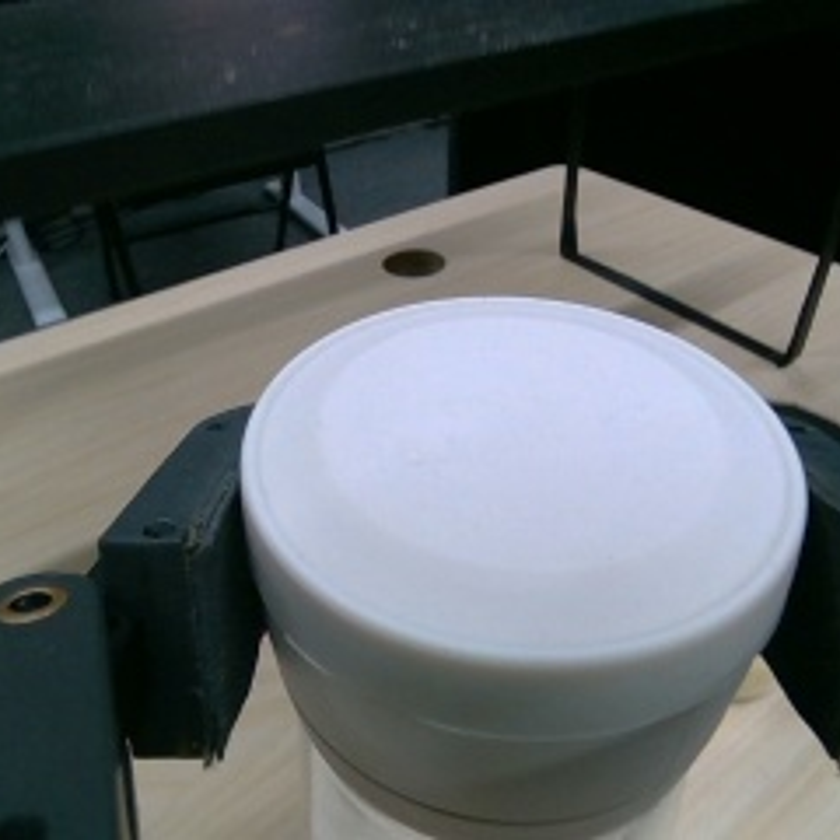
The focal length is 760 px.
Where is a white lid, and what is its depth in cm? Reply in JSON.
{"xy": [526, 491], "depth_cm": 6.3}
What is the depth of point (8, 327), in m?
1.744
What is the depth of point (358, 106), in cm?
21.1
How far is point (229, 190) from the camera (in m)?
2.308
